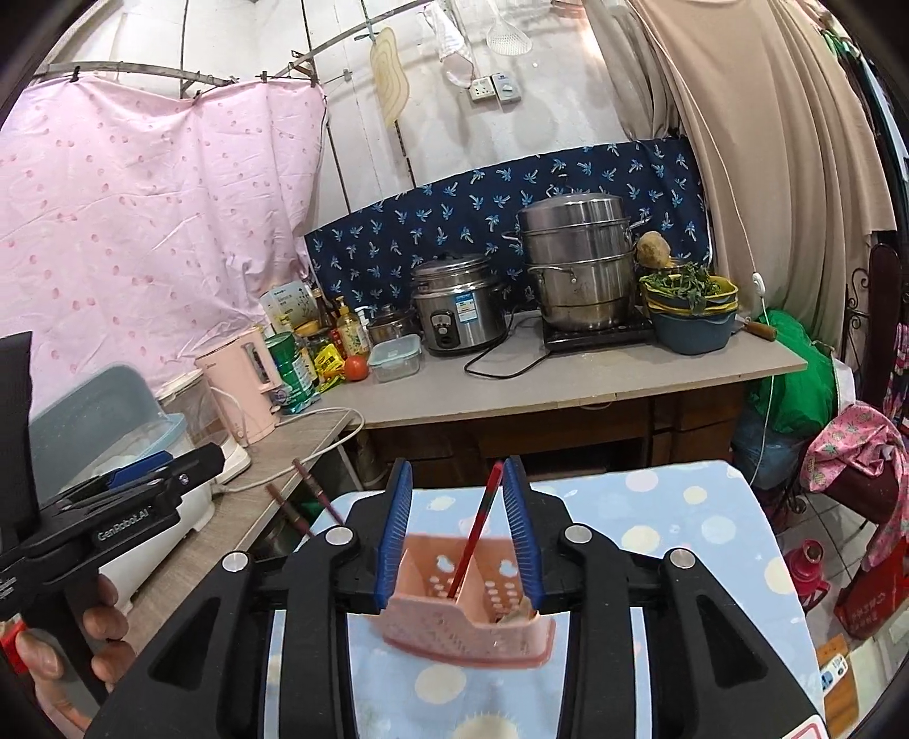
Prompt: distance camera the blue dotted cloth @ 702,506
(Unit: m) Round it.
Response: 0.36 m

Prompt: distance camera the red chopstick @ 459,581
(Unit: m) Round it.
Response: 0.27 m

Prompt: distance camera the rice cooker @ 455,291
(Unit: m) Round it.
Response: 0.92 m

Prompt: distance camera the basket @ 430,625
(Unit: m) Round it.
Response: 0.24 m

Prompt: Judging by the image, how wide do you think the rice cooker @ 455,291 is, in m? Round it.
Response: 0.24 m

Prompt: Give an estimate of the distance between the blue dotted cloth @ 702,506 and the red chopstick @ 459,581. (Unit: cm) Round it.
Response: 33 cm

